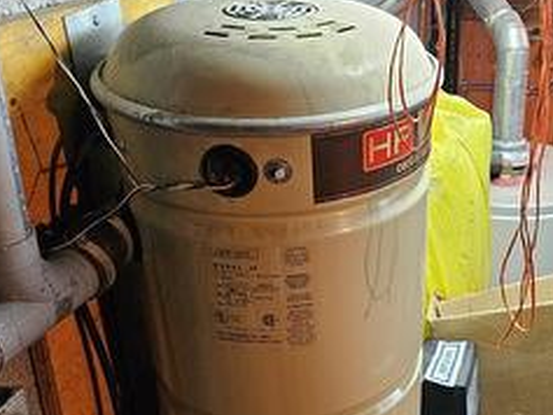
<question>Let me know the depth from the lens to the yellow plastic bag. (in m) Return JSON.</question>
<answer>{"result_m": 2.16}</answer>
